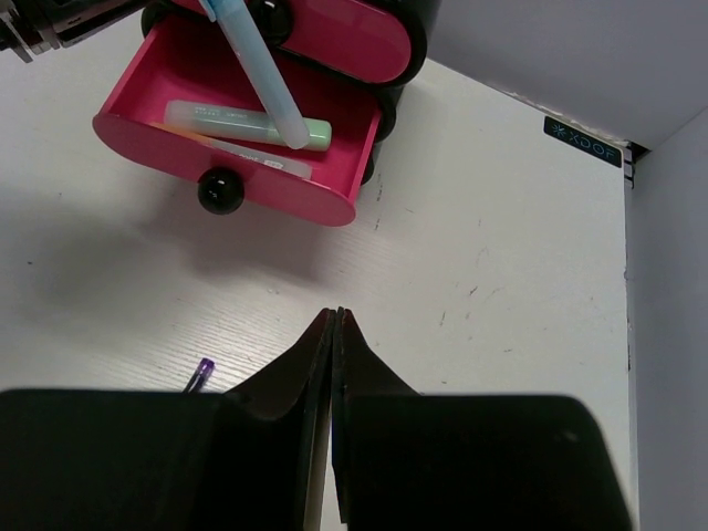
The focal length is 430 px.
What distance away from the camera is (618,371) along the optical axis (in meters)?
0.398

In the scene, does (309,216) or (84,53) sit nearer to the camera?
(309,216)

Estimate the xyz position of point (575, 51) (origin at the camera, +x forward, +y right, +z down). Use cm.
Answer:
(50.6, 26.2, -26.1)

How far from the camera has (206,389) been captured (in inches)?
11.91

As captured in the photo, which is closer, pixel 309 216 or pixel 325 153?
pixel 309 216

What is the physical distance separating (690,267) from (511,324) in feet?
0.696

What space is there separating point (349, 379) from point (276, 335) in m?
0.256

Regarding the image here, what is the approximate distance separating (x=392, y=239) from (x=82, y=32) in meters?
0.272

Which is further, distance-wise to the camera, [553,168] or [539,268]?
[553,168]

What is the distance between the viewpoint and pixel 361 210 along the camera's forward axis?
0.405 m

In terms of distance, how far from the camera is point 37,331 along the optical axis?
0.963 feet

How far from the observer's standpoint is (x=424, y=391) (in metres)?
0.343

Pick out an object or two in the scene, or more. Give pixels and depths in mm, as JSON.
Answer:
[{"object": "open pink plastic drawer", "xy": [300, 204], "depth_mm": 293}, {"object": "pale green capped marker", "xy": [249, 123], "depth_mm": 309}, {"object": "light blue capped marker", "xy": [262, 72], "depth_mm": 232}]

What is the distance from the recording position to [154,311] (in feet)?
1.046

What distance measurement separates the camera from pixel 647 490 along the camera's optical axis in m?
0.355

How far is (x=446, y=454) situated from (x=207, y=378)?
0.304 metres

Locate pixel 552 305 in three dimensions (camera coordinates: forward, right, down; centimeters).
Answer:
(41.2, 18.9, 3.2)

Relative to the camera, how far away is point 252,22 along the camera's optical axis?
0.217 metres
